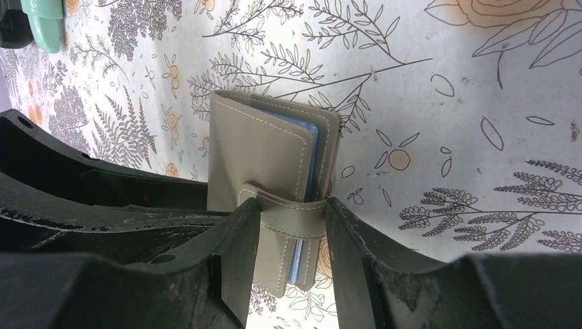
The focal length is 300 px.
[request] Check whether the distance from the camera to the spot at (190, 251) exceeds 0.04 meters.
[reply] yes
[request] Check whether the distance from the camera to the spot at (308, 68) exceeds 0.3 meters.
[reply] no
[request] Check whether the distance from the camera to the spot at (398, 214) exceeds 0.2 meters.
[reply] no
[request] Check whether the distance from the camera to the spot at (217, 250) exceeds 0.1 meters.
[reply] no
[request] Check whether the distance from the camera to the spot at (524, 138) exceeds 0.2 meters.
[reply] no
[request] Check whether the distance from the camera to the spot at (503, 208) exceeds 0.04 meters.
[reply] yes
